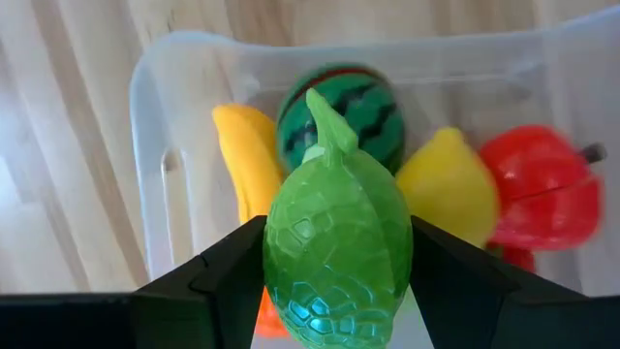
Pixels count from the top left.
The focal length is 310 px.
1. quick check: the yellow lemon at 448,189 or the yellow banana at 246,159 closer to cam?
yellow lemon
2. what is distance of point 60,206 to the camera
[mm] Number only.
211
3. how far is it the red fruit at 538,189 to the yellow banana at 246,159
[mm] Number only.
122
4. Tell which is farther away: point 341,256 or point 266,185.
point 266,185
